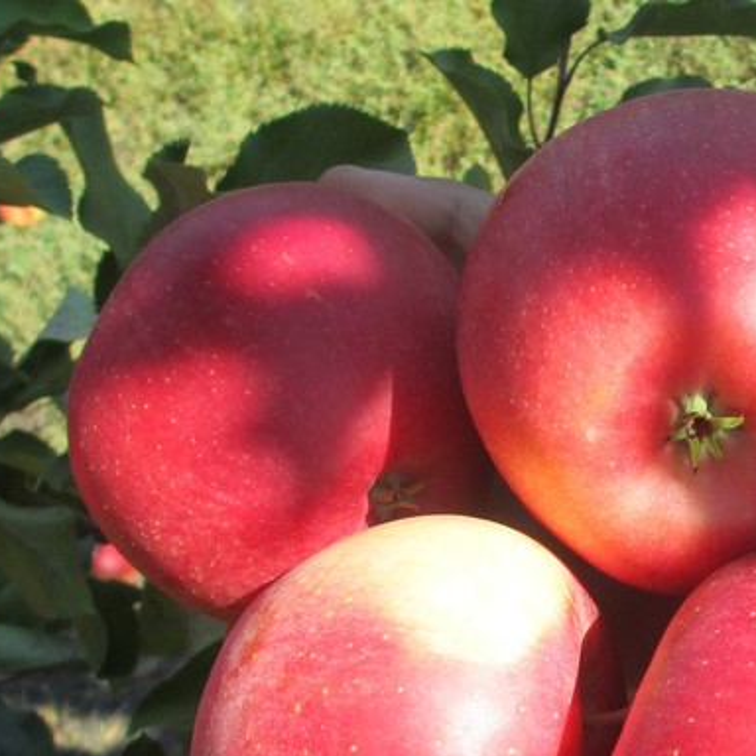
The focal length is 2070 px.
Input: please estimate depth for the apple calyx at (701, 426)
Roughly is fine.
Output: 33 cm
